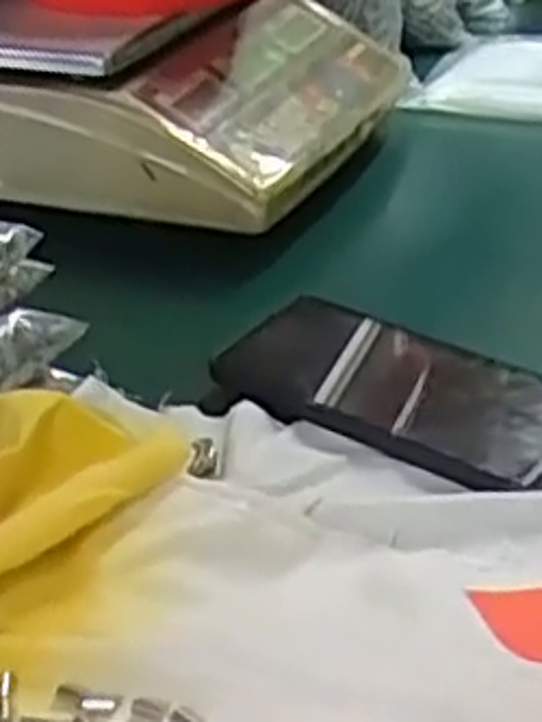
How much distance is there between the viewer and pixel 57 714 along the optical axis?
38.7cm

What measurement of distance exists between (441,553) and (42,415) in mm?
162

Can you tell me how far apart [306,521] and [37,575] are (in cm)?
10.4

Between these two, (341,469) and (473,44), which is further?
(473,44)

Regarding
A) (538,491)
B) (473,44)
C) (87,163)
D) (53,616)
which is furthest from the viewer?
(473,44)

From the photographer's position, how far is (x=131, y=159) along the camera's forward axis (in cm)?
69.0

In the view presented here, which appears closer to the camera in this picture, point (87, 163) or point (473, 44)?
point (87, 163)

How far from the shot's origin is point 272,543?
452mm

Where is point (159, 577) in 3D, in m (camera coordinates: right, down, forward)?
(-0.042, 0.081, 0.443)

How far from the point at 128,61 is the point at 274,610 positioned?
0.374m

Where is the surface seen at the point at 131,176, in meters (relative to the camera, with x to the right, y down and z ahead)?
(-0.080, -0.104, 0.696)

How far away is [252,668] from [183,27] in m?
0.453

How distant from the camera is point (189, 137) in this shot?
687mm

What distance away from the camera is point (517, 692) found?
39.1cm

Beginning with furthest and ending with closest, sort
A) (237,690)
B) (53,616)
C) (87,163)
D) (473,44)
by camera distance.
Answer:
1. (473,44)
2. (87,163)
3. (53,616)
4. (237,690)

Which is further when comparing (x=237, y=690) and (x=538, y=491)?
(x=538, y=491)

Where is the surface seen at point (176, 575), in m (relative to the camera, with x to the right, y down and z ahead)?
(-0.035, 0.080, 0.443)

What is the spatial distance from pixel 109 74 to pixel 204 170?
7.4 centimetres

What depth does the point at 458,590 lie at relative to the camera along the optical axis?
0.436 metres

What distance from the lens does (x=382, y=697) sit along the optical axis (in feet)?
1.254

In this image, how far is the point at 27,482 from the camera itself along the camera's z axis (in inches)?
17.84

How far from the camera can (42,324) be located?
52.2 cm

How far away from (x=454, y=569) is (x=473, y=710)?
0.238 ft
